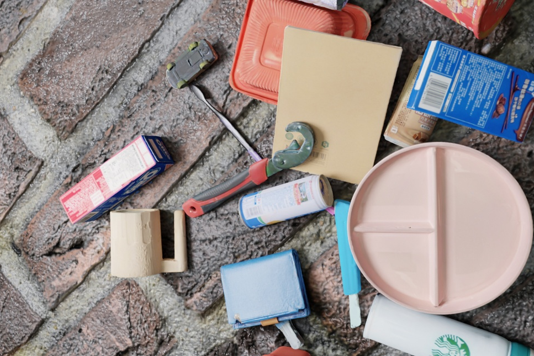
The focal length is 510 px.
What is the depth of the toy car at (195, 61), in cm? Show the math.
Edge pixels: (169, 82), (211, 45)
Physical size ≈ 8.8 cm
Size in the image = √((211 − 169)² + (82 − 45)²) = 56 px
Depth = focal length × physical size / size in the image = 510 × 8.8 / 56 = 80.1 cm
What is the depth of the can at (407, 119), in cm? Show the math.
Edge pixels: (422, 55), (386, 140)
Physical size ≈ 12.1 cm
Size in the image = √((422 − 386)² + (140 − 55)²) = 92 px
Depth = focal length × physical size / size in the image = 510 × 12.1 / 92 = 67.1 cm
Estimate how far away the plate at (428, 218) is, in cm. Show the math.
Edge pixels: (347, 228), (532, 228)
Physical size ≈ 24.2 cm
Size in the image = 532 − 347 = 185 px
Depth = focal length × physical size / size in the image = 510 × 24.2 / 185 = 66.7 cm
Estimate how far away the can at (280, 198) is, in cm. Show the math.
Edge pixels: (239, 214), (331, 188)
Physical size ≈ 14.1 cm
Size in the image = √((331 − 239)² + (214 − 188)²) = 96 px
Depth = focal length × physical size / size in the image = 510 × 14.1 / 96 = 74.9 cm
